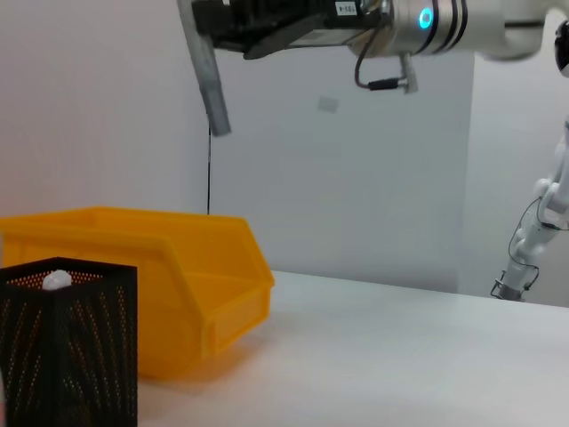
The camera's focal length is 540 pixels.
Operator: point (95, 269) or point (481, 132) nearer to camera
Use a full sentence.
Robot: Of point (95, 269) and point (481, 132), nearest the camera position is point (95, 269).
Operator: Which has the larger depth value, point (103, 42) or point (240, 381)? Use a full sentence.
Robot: Between point (103, 42) and point (240, 381), the object deeper in the scene is point (103, 42).
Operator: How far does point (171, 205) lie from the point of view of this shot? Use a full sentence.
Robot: From the lens, point (171, 205) is about 807 millimeters away.
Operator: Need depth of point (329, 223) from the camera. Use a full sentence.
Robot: The estimated depth of point (329, 223) from the camera is 829 millimeters.
